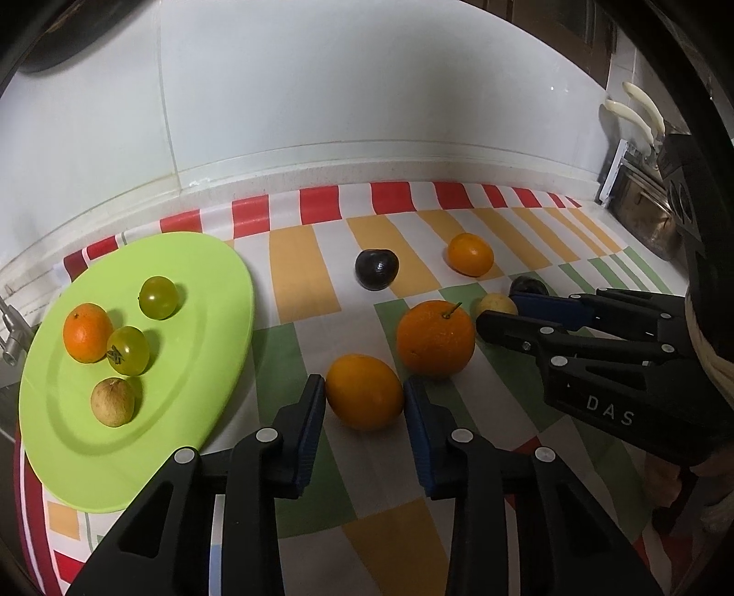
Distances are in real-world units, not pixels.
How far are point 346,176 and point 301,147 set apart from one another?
5.2 centimetres

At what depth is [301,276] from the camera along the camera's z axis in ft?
0.629

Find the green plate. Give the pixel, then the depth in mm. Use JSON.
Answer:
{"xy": [192, 256], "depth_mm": 180}

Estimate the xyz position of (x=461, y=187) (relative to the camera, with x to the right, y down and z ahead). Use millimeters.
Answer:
(113, -144, 291)

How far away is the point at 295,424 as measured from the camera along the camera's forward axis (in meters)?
0.085

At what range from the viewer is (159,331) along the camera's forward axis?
0.145 metres

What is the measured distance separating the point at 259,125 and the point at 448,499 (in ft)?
0.967

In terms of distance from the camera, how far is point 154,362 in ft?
0.429

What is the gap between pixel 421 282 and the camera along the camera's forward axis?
0.194 metres

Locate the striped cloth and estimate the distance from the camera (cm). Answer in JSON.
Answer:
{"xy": [298, 276], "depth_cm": 19.2}

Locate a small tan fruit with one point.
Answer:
(112, 401)

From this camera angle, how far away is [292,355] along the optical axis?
0.148 m

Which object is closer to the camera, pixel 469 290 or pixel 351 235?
pixel 469 290

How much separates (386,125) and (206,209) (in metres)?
0.191

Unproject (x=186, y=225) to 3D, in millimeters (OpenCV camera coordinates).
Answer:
(-160, -77, 210)

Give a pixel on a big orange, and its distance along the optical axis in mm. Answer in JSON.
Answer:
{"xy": [435, 337], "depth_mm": 125}

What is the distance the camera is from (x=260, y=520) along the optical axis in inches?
1.82

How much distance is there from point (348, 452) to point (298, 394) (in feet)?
0.125

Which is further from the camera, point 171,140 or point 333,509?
point 171,140

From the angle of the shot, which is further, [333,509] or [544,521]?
[333,509]

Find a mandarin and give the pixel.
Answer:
[88,332]

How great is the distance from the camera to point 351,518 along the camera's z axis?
0.094 m
